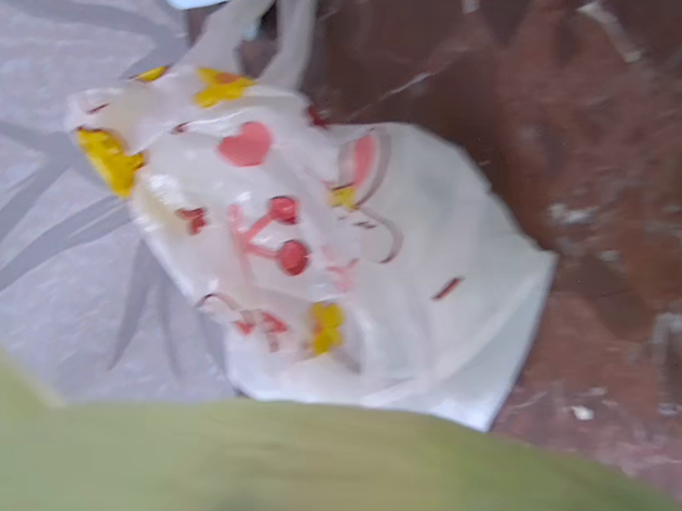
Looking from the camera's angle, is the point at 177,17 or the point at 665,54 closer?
the point at 665,54

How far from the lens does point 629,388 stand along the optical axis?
19.0cm

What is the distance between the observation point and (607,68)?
172 mm

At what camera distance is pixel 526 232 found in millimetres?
220

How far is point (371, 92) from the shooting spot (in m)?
0.303

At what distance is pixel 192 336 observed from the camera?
27.80 inches

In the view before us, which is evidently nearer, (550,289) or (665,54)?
(665,54)

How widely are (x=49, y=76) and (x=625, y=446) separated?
24.54 inches

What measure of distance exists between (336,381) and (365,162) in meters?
0.135

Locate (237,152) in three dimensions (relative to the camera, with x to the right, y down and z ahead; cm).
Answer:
(-5.0, -4.9, 29.0)

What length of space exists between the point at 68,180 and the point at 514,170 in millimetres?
543

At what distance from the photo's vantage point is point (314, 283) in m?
0.326

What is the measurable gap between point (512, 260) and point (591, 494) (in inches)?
5.35

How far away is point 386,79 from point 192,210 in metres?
0.123

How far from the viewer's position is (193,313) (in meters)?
0.704

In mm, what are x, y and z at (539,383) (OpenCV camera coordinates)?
(83, 49, 229)

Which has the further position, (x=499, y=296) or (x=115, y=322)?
(x=115, y=322)

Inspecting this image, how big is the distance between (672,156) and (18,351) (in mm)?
644

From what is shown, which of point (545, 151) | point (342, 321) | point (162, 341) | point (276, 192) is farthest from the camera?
point (162, 341)

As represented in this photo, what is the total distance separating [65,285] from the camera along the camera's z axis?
64.3 centimetres

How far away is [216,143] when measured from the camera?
28.8cm

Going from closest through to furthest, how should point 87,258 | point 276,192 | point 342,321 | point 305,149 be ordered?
point 305,149, point 276,192, point 342,321, point 87,258

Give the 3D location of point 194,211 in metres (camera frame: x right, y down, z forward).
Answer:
(-0.076, -0.024, 0.318)
